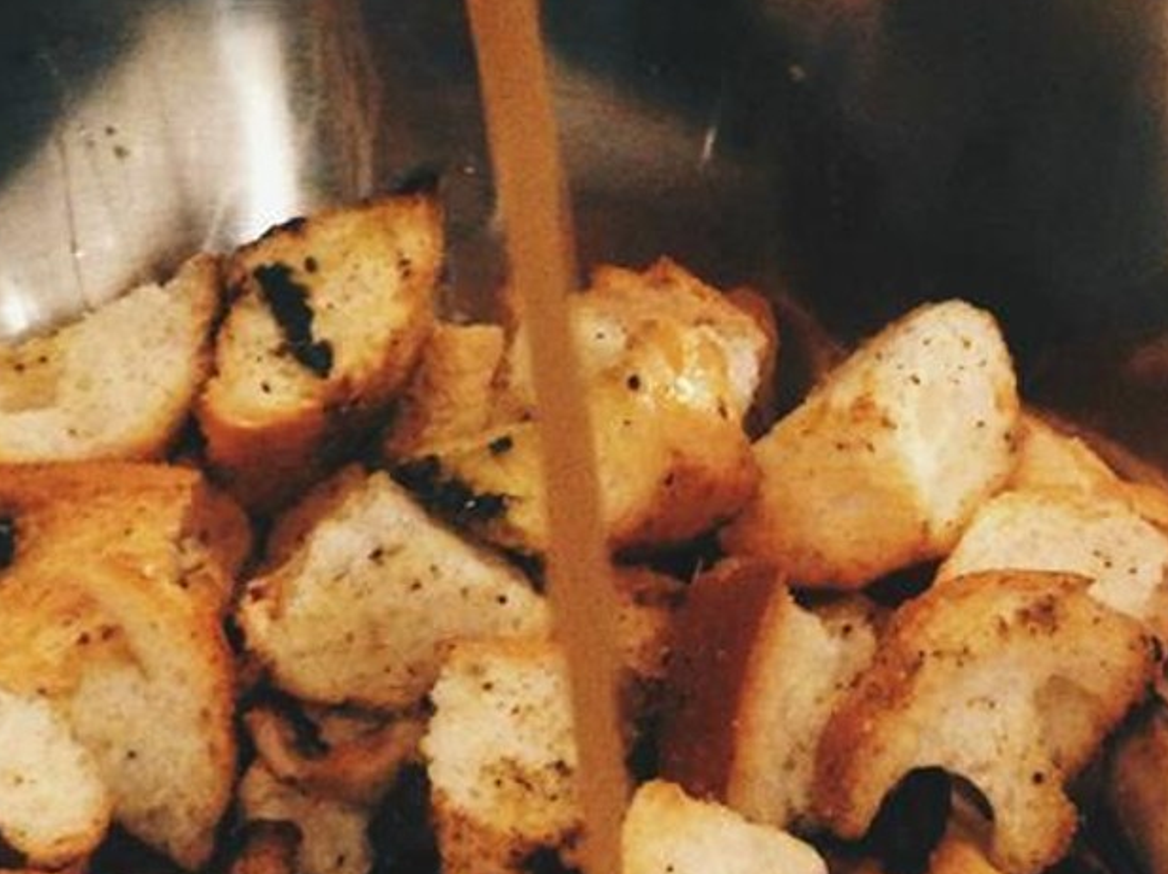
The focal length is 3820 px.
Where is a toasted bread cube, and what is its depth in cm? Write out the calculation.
Position in the image: (637, 422)
Edges: (459, 526), (771, 332)
Size in pixels = sqrt((771 - 459)^2 + (526 - 332)^2) = 367 px
True size ≈ 3.9 cm
Distance = focal length * true size / size in pixels = 3820 * 3.9 / 367 = 40.6 cm
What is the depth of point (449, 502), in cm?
40.8
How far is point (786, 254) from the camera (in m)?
0.454
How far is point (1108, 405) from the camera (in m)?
0.435
